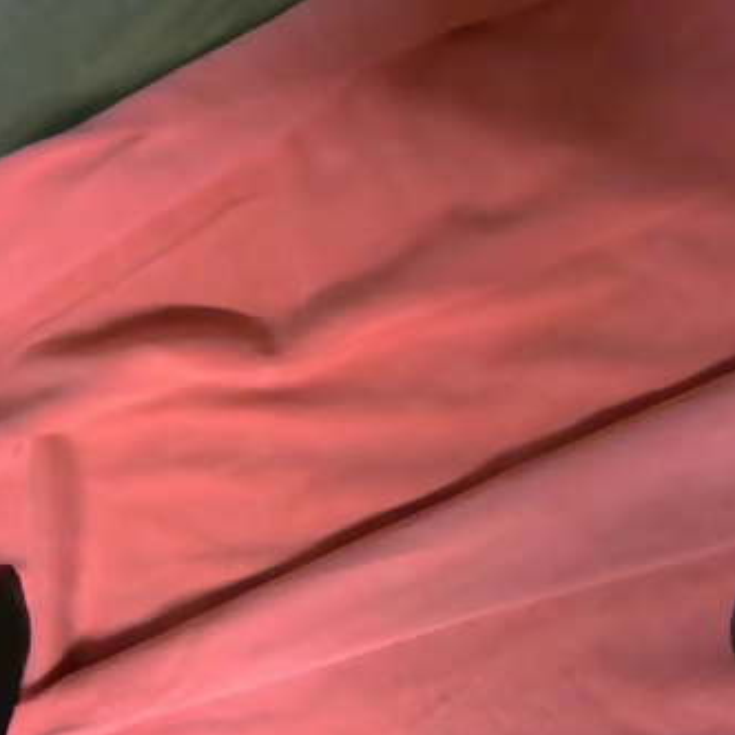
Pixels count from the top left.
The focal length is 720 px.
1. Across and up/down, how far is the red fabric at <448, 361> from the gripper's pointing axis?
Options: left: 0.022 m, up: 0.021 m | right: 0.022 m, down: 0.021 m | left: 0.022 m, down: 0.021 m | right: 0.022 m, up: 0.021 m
right: 0.022 m, down: 0.021 m
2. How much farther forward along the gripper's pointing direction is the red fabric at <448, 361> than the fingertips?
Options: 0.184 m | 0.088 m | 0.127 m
0.127 m
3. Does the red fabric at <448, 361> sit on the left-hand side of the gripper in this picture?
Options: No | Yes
No
